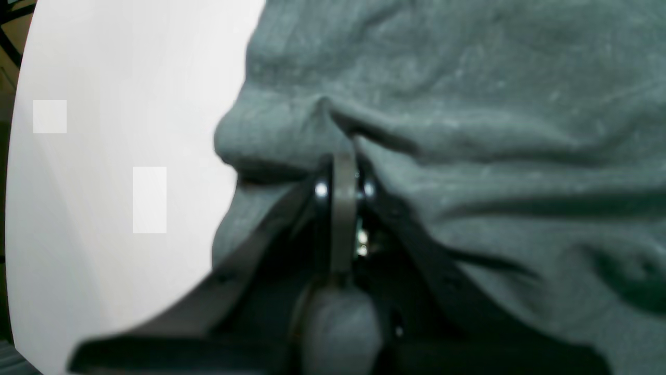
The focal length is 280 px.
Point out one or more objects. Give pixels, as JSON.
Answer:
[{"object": "cloth", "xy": [333, 120]}]

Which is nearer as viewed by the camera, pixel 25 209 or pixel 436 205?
pixel 436 205

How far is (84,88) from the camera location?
0.484 feet

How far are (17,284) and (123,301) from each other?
95 mm

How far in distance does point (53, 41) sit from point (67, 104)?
3.9cm

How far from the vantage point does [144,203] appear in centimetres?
13.7

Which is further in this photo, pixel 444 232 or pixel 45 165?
pixel 45 165

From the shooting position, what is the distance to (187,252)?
5.20 inches

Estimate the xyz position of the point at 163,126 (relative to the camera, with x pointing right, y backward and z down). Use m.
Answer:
(-0.082, -0.132, -0.030)

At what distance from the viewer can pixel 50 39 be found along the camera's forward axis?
15.6cm

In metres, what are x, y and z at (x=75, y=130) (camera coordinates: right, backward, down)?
(-0.142, -0.151, -0.032)

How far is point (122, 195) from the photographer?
14.1 cm

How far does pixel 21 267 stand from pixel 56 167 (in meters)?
0.073

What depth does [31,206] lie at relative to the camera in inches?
6.52

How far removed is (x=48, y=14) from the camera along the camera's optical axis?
0.157m

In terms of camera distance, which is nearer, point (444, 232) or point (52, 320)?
point (444, 232)

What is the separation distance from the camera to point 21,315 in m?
0.174

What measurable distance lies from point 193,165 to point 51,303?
0.135 meters
